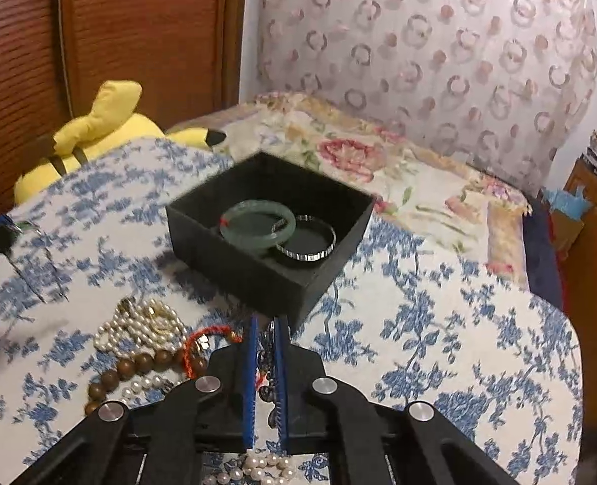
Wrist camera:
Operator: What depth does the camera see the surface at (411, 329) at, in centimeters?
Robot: Roughly 23.9 centimeters.
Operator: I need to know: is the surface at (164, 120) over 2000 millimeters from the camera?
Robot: Nope.
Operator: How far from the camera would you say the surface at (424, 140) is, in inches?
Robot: Roughly 74.3 inches.
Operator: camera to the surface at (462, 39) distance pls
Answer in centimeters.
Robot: Roughly 138.6 centimeters.
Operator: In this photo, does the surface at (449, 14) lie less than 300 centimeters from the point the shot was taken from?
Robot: Yep.
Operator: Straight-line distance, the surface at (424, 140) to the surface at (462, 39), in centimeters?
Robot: Roughly 75.3 centimeters.
